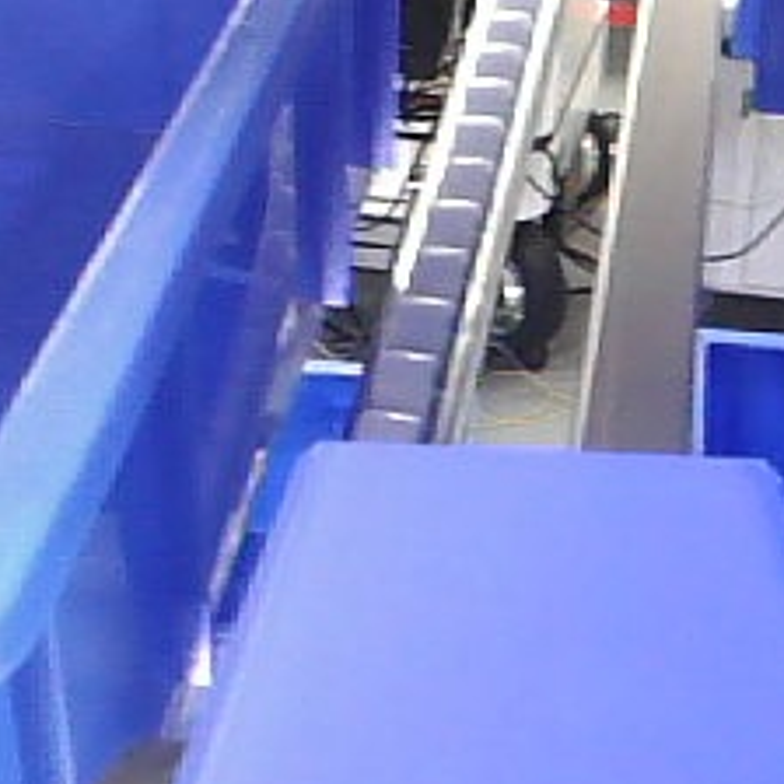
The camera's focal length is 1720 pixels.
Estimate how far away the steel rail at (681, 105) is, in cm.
76.0
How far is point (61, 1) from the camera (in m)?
0.719
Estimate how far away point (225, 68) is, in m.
0.449
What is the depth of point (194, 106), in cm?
43.0
